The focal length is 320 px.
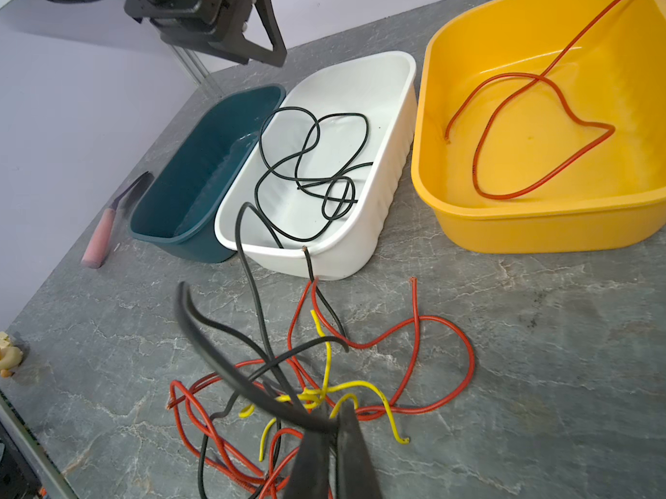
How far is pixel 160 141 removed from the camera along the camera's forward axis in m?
0.715

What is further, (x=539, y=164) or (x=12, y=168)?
(x=12, y=168)

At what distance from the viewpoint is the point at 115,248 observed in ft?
1.745

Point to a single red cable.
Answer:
(476, 164)

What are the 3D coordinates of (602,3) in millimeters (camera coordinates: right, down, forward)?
(232, -199, 275)

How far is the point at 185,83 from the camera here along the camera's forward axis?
2.715ft

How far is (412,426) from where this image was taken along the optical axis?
0.214 meters

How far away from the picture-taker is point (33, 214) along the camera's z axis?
60.5 cm

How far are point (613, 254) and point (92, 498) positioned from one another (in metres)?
0.456

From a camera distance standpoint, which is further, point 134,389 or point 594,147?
point 134,389

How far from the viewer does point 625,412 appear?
0.574 feet

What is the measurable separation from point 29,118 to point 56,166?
85 mm

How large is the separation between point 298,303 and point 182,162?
29.2 centimetres

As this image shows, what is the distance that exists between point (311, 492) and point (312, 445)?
0.013 meters

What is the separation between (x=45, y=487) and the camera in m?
0.328

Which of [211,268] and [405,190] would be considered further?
[211,268]

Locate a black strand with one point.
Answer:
[188,321]

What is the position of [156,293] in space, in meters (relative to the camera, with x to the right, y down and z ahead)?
(-0.226, 0.052, 0.416)

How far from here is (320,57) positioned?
1.867 ft
